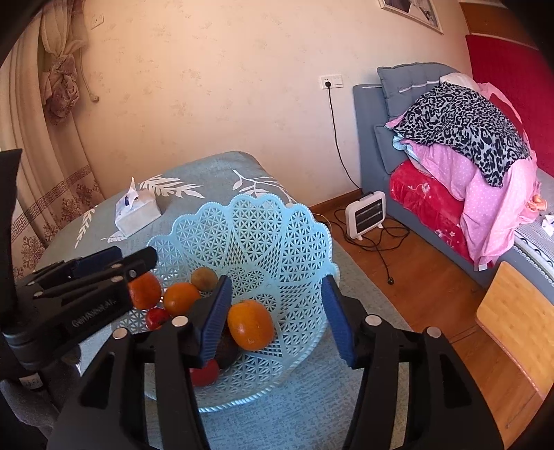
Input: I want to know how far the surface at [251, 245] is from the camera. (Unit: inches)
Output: I'd estimate 9 in.
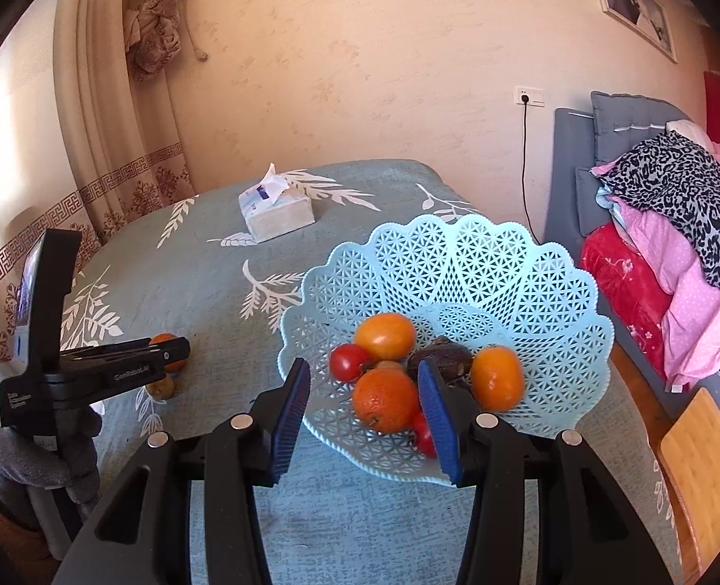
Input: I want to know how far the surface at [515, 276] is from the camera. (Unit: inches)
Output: I'd estimate 9 in.
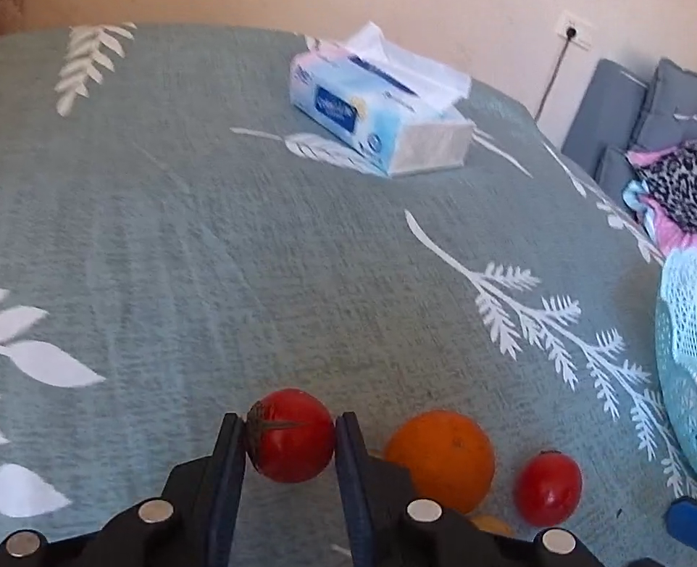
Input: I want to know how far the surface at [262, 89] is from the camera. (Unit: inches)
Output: I'd estimate 14 in.
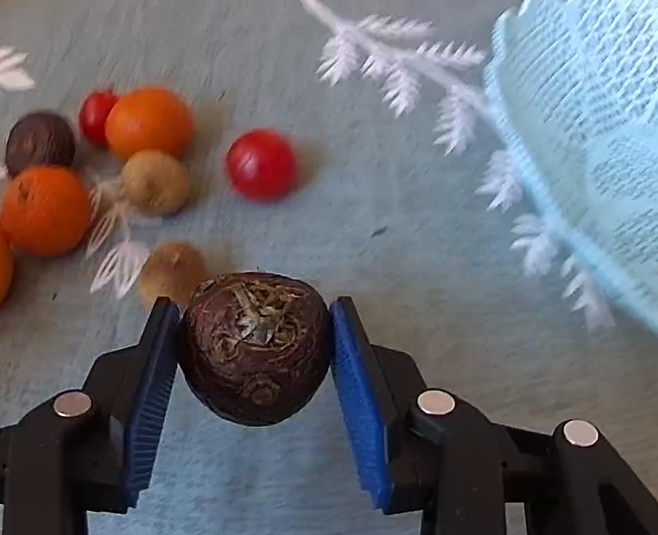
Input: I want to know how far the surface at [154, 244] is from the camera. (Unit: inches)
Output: I'd estimate 7 in.
